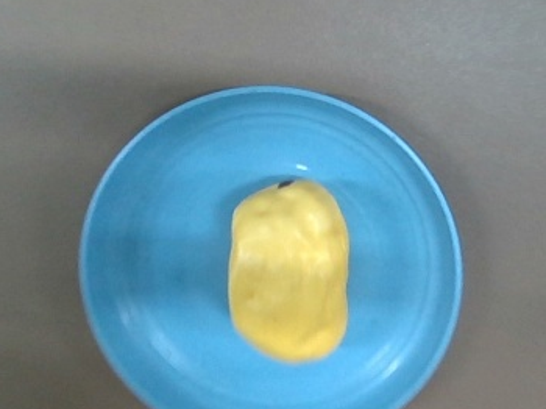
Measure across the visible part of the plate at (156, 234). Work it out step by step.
Real size ≈ 19.5 cm
Edges: (80, 269), (460, 269)
Apparent size = 460 - 80 = 380 px
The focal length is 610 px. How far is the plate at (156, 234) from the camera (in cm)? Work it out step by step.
Depth = focal length * real size / apparent size = 610 * 19.5 / 380 = 31.3 cm
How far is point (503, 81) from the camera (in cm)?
30.3
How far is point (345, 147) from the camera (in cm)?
30.7
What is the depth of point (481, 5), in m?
0.295
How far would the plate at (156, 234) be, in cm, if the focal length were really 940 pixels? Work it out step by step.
Depth = focal length * real size / apparent size = 940 * 19.5 / 380 = 48.2 cm
